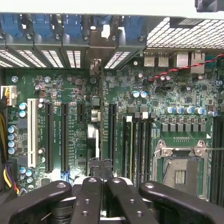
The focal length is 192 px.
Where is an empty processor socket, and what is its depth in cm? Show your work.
Pixel: (180, 173)
Endpoints: (153, 162), (207, 175)
Apparent size = √((207 - 153)² + (175 - 162)²) = 56 px
Actual size ≈ 7.9 cm
Depth = focal length × actual size / apparent size = 192 × 7.9 / 56 = 27.1 cm
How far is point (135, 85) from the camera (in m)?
0.251
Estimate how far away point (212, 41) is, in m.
0.182
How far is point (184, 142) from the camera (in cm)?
25.7
